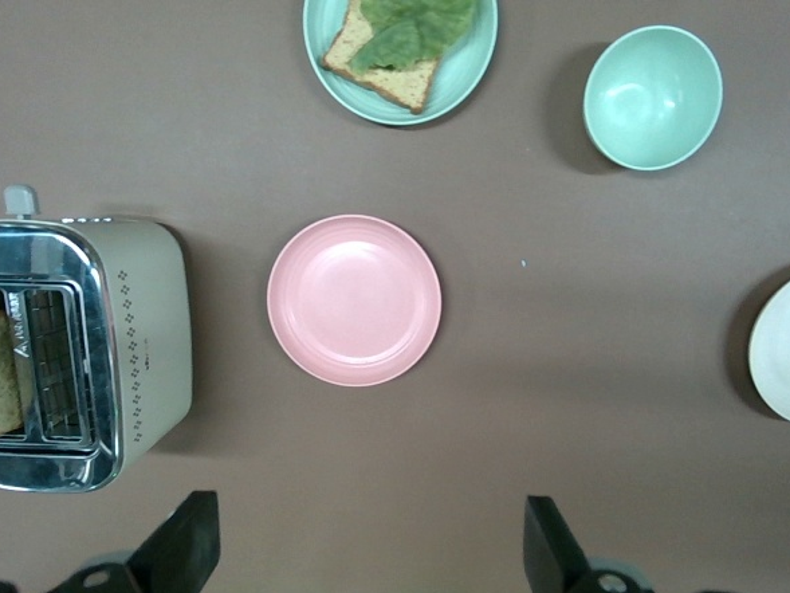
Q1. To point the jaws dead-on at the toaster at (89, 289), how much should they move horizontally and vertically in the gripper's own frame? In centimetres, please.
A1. 25.9cm to the left; 7.1cm up

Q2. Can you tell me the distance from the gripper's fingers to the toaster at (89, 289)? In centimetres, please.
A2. about 38.9cm

